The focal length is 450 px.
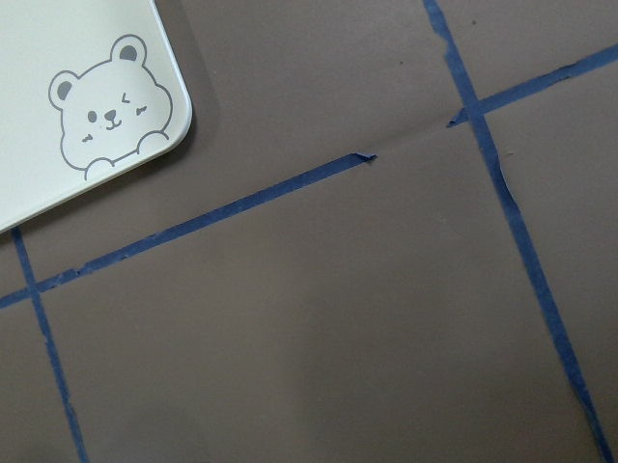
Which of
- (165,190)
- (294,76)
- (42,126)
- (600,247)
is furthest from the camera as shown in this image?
(42,126)

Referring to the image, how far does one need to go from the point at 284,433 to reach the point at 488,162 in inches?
9.90

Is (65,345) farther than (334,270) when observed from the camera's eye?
Yes

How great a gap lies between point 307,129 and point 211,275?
13.8 cm

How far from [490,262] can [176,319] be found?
0.807 ft

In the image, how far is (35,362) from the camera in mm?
397

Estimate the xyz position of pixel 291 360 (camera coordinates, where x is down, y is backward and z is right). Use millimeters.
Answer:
(100, -343, -15)

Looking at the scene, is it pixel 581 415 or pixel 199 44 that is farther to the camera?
pixel 199 44

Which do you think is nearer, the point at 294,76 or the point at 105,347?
the point at 294,76

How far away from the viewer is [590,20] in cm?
29.4

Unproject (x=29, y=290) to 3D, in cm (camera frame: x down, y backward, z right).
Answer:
(5.5, -39.9, -25.1)

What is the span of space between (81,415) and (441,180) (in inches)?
14.09

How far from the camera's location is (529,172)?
0.304 meters

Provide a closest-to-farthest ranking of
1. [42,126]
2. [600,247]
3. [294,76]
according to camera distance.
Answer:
[600,247]
[294,76]
[42,126]

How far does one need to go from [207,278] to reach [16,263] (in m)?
0.187

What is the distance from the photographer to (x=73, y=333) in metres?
0.388

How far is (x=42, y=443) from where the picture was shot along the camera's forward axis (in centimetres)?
39.5

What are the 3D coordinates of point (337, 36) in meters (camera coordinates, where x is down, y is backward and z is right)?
(-0.145, -0.334, 0.020)

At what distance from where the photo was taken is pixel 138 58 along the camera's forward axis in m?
0.371

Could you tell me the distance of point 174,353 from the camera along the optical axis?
1.199 feet

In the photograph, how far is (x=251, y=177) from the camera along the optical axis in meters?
0.350

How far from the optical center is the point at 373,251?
329mm

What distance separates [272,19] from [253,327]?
24.0 centimetres
